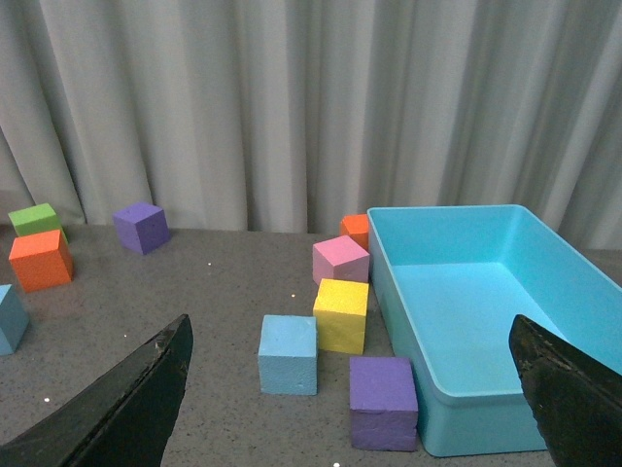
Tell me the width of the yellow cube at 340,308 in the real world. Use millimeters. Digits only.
60

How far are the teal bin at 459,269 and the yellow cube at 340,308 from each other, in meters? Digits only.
0.264

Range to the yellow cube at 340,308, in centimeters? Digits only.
44.0

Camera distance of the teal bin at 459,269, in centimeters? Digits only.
61.0

